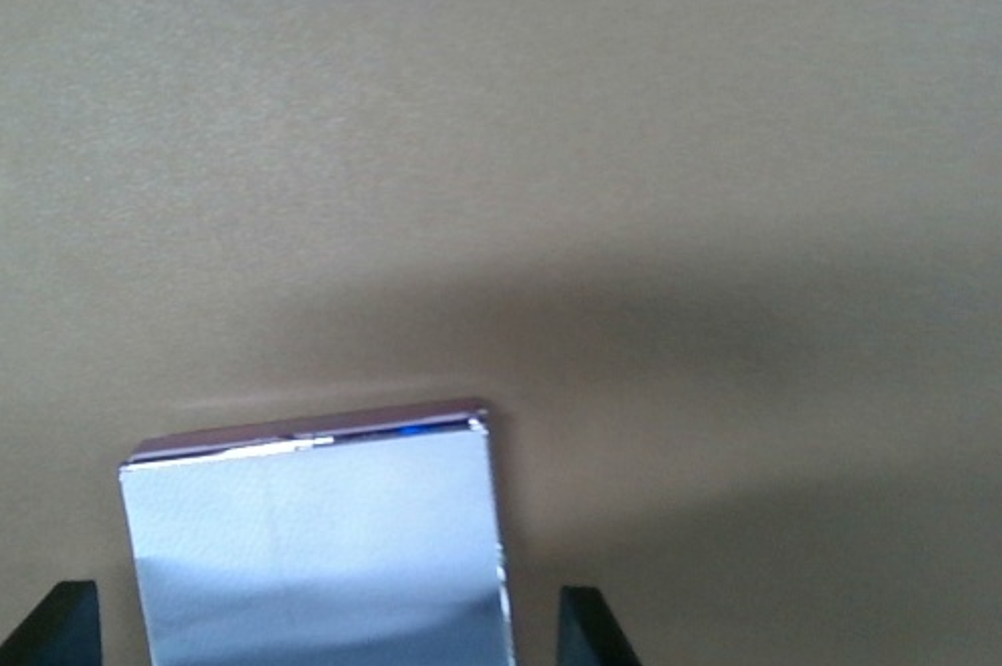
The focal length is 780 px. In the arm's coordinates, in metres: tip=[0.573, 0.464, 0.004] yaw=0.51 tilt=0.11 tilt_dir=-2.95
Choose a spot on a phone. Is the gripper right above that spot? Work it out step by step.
Phone: at (320, 622)
Where the gripper would land: (337, 606)
Gap right in the image ≈ -0.002 m
Gap up in the image ≈ 0.001 m
Image right, in the arm's axes = (cos(yaw), sin(yaw)) = (cos(0.51), sin(0.51)) = (0.873, 0.488)
Image up, in the arm's axes = (-sin(yaw), cos(yaw)) = (-0.488, 0.873)
Move = gap right · image right + gap up · image up = -0.002 · (0.873, 0.488) + 0.001 · (-0.488, 0.873) = (-0.002, 0.000) m
New position = tip + move = (0.573, 0.464) + (-0.002, 0.000) = (0.571, 0.464) m
Distance to move = √((-0.002)² + 0.000²) = 0.002 m
Lined up (within 0.02 m)? 0.002 < 0.02, so yes
